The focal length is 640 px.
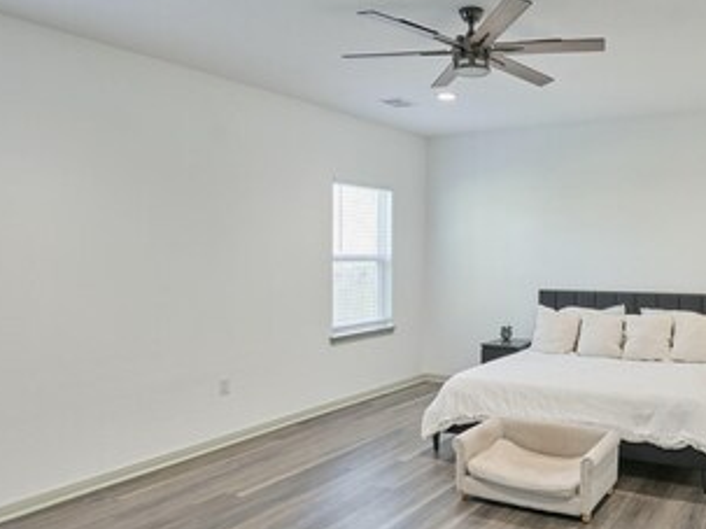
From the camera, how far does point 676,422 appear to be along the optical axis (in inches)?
138

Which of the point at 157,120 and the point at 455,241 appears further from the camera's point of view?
the point at 455,241

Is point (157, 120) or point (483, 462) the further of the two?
point (157, 120)

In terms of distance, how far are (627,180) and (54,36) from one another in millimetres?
4537

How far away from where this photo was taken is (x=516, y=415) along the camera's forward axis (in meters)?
4.06

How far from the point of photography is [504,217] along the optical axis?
259 inches

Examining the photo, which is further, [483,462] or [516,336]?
[516,336]

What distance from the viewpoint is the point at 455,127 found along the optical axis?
6482mm

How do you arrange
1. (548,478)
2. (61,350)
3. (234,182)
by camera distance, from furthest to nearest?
1. (234,182)
2. (61,350)
3. (548,478)

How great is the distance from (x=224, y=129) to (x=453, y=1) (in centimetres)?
240

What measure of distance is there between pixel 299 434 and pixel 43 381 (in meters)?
1.87

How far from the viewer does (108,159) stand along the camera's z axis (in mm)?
4479

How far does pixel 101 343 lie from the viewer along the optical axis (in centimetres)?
448

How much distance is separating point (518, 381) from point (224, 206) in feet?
8.33

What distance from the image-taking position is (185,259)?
4.92m

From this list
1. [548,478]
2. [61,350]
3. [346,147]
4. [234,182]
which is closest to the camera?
[548,478]

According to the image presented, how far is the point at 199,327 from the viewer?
5015 millimetres

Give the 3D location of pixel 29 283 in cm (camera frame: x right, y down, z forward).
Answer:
(-174, 10, 416)

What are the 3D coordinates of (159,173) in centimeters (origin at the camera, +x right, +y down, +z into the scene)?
(-123, -62, 474)

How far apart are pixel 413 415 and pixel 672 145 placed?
11.2ft

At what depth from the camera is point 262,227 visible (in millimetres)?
5414

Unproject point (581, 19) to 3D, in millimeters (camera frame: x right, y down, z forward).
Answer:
(1249, -1345, 3303)

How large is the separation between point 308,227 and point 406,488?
2.58 m
